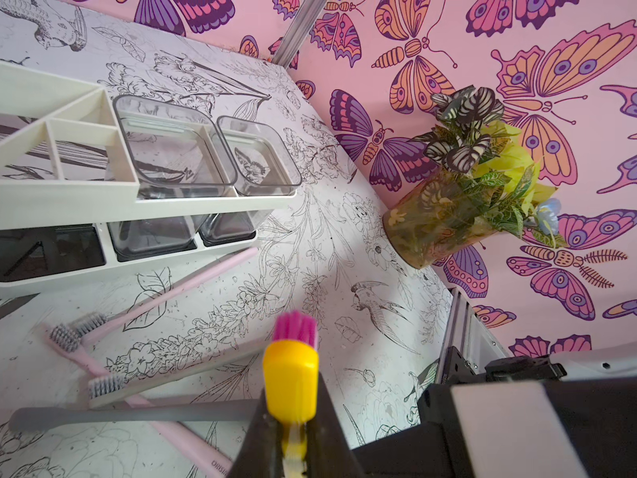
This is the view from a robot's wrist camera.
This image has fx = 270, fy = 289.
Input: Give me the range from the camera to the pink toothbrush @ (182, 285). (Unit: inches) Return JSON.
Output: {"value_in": 9.3}
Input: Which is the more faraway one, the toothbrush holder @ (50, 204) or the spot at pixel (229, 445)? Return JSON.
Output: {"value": "spot at pixel (229, 445)"}
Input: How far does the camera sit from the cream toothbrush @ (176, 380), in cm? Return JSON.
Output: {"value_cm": 20.0}
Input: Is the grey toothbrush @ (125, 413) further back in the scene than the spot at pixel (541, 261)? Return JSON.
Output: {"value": false}
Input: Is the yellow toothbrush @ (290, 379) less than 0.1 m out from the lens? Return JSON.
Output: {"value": true}
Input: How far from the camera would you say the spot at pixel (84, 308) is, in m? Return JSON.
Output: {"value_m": 0.189}
